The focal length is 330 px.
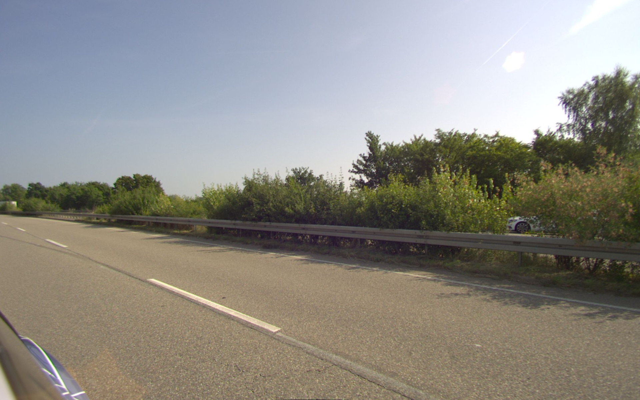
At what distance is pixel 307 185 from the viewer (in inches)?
439

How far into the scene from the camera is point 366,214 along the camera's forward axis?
912 cm

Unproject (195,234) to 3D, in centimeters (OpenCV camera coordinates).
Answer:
(-554, 159, 1537)

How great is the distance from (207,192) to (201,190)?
1.06 ft

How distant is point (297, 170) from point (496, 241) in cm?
3970

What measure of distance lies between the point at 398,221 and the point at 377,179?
25638 mm

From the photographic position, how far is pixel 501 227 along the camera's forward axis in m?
7.68

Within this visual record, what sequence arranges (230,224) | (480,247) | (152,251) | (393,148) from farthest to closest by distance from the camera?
(393,148) → (230,224) → (152,251) → (480,247)

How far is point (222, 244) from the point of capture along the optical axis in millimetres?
12261

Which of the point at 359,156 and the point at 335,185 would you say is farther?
the point at 359,156

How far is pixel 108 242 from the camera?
13489mm

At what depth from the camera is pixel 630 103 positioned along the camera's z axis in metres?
21.8

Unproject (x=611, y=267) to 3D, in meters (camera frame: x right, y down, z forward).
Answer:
(5.23, 1.18, 5.87)

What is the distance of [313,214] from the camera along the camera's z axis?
1012 cm

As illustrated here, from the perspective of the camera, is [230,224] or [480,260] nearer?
[480,260]

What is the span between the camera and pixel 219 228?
1401 cm

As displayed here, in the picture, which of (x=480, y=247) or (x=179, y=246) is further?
(x=179, y=246)

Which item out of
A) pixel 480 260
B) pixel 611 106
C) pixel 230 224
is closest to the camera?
pixel 480 260

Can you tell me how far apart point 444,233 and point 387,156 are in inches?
1180

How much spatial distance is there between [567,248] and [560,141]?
86.2 ft

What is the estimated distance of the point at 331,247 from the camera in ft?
33.3

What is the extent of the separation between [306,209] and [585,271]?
24.6 feet

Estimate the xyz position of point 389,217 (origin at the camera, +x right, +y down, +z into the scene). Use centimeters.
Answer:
(190, 46, 842)
